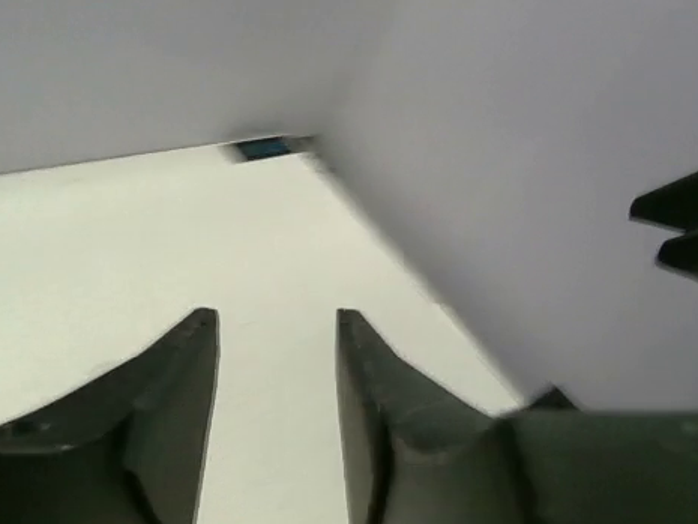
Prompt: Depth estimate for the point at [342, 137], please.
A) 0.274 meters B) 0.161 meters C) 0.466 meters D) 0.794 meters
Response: D)

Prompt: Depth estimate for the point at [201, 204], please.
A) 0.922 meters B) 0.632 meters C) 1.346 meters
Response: B)

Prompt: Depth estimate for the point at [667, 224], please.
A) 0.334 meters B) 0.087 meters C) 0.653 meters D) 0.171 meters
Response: A)

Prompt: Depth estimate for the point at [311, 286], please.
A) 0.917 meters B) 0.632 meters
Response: B)

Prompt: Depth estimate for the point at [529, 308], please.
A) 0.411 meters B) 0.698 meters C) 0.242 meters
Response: B)

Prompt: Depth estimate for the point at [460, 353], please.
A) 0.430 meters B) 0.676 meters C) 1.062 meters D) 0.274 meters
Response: B)

